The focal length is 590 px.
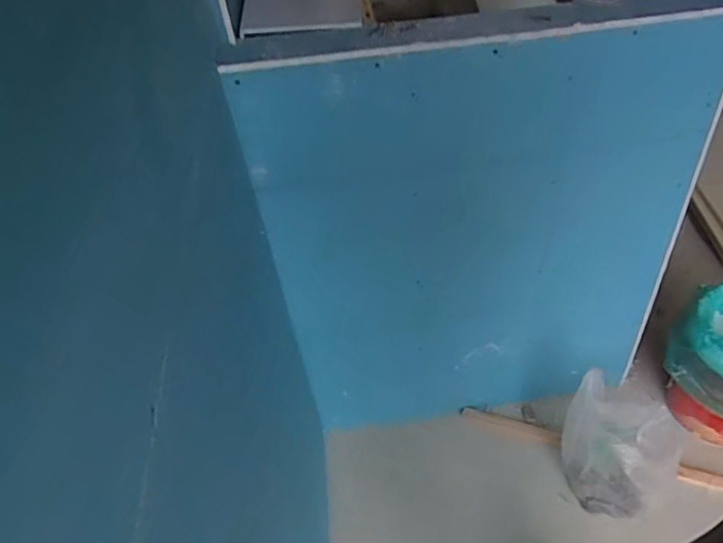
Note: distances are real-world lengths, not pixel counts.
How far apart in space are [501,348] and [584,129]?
2.023 feet

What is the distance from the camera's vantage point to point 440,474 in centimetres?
150.4

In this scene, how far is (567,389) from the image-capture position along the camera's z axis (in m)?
1.567

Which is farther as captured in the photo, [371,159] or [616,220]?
[616,220]

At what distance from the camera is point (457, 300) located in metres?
1.397

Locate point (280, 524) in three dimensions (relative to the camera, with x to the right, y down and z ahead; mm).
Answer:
(-157, 493, 1130)

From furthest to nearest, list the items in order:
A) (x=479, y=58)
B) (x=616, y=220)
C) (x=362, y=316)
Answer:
(x=362, y=316)
(x=616, y=220)
(x=479, y=58)

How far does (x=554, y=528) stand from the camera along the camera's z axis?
140.7cm

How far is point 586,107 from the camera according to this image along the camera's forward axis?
41.57 inches

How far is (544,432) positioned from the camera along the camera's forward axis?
1470mm

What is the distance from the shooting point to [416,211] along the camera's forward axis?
4.014 feet

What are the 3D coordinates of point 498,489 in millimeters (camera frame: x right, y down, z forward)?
(354, 564, 1458)

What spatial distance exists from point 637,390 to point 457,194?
36.60 inches

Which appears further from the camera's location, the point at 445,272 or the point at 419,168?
the point at 445,272

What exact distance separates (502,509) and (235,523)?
0.707m

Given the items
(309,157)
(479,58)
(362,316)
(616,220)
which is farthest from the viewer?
(362,316)

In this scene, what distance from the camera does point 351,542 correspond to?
1470 millimetres

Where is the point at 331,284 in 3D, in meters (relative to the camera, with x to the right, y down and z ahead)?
(-0.065, 0.031, 1.324)

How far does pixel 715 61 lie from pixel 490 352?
0.805 m

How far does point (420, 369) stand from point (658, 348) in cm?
74.8

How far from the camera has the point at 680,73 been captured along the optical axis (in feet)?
3.260

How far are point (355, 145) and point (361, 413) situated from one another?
0.758 metres
